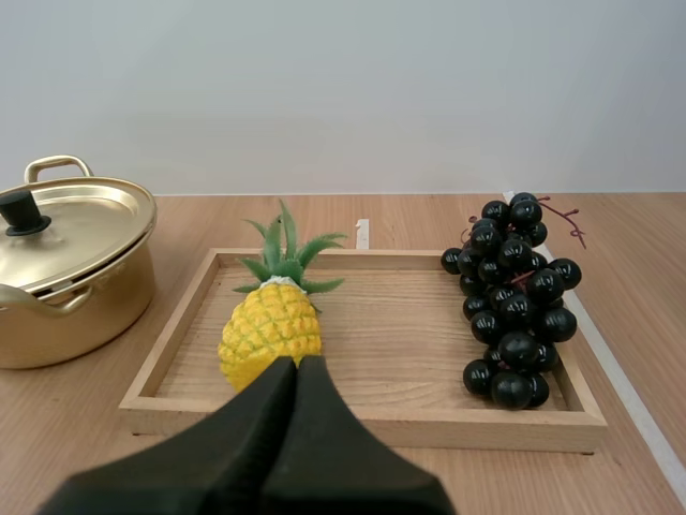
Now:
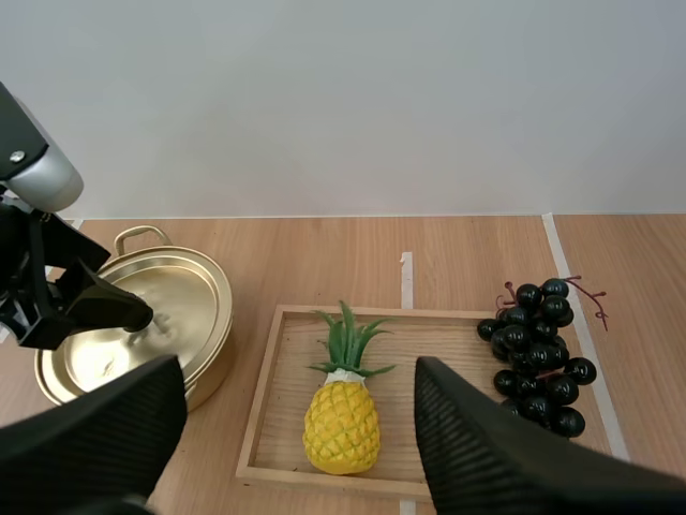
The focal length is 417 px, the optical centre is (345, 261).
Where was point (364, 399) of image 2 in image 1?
[303, 300]
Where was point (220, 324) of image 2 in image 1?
[131, 232]
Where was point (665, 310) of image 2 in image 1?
[641, 260]
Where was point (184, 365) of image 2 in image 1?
[76, 266]
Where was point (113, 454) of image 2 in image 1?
on the gripper
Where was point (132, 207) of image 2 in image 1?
hidden
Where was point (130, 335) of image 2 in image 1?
[13, 239]
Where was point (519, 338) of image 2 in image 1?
[488, 239]
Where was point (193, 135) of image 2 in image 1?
[141, 86]
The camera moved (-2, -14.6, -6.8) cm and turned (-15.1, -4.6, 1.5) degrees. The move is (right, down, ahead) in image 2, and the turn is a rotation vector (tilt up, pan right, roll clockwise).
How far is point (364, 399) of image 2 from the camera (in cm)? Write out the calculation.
In image 1: (303, 300)
Lens distortion: small
Without the rotation = (303, 300) rotated by (15.1, 4.6, -1.5) degrees = (336, 190)
Disparity in y = 190 − 399 = -209 px
Pixels from centre = 190 − 261 = -71 px
Depth = (focal length × move down − pixels from centre × move ahead) ÷ disparity = (417 × (-14.6) − (-71) × (-6.8)) ÷ (-209) = (-6088.2 − 482.8) ÷ (-209) = -6571 ÷ (-209) = 31.4 cm
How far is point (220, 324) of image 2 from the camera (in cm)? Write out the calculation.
In image 1: (131, 232)
Lens distortion: small
Without the rotation = (131, 232) rotated by (15.1, 4.6, -1.5) degrees = (160, 126)
Disparity in y = 126 − 324 = -198 px
Pixels from centre = 126 − 261 = -135 px
Depth = (focal length × move down − pixels from centre × move ahead) ÷ disparity = (417 × (-14.6) − (-135) × (-6.8)) ÷ (-198) = (-6088.2 − 918) ÷ (-198) = -7006.2 ÷ (-198) = 35.4 cm
